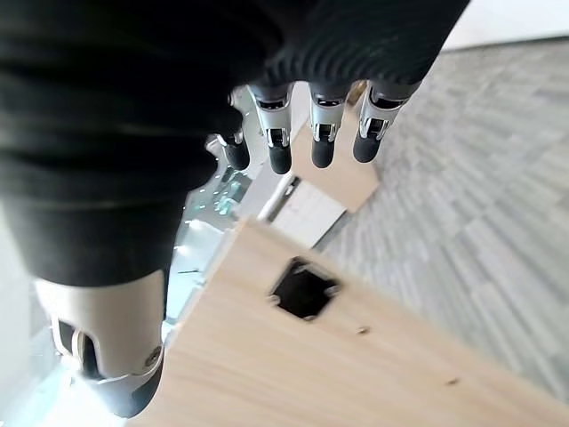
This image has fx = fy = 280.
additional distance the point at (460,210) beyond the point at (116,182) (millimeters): 1141
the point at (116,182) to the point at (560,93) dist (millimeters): 1554
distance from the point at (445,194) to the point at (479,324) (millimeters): 661
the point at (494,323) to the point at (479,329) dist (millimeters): 48
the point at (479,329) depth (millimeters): 867
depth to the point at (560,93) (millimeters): 1024
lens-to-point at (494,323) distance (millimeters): 838
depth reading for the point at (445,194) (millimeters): 1323
